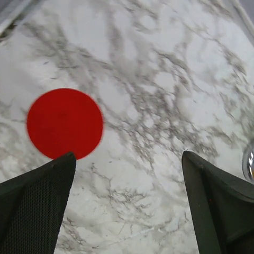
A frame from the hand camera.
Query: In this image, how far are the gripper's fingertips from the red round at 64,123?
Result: about 11.2 cm
